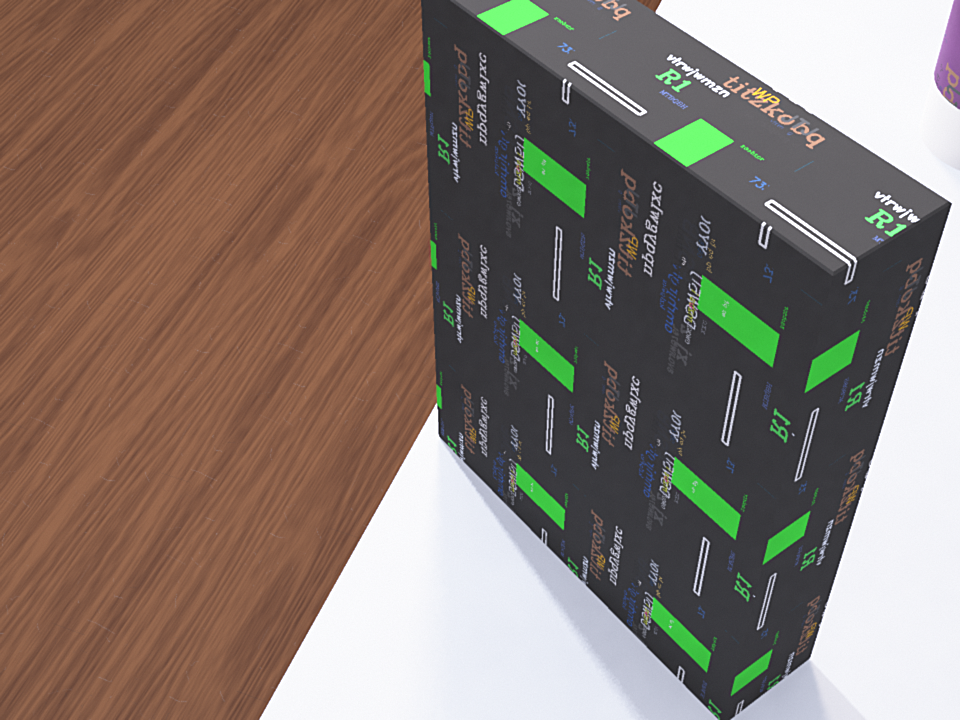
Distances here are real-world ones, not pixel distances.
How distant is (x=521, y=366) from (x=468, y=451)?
0.335ft

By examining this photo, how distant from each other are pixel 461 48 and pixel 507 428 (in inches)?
7.54

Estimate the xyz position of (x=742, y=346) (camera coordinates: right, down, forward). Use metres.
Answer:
(0.087, -0.004, 0.463)

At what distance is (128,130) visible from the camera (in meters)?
2.363

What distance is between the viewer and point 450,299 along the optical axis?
0.629 m

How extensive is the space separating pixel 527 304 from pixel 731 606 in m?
0.145

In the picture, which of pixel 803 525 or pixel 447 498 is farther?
pixel 447 498

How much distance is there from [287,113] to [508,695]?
6.236ft

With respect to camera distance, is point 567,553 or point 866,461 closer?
point 866,461

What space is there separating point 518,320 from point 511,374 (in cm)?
3.7

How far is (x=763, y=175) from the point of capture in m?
0.442

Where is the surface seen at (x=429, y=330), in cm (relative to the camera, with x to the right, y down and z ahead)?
(-7.3, -4.3, 203.2)

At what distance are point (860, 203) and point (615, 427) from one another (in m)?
0.161

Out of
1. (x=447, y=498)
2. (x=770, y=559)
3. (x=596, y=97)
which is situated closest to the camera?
(x=596, y=97)

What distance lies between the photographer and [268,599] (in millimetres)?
1713

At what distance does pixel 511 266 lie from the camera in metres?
0.568

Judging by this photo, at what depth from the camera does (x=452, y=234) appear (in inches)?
23.54

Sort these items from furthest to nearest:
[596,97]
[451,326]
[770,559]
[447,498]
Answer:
[447,498] > [451,326] > [770,559] > [596,97]

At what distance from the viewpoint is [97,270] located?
6.965 ft

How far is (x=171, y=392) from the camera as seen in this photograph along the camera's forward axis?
1.950 metres

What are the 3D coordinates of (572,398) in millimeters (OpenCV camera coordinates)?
(38, 16, 577)

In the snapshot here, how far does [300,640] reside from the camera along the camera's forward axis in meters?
1.672
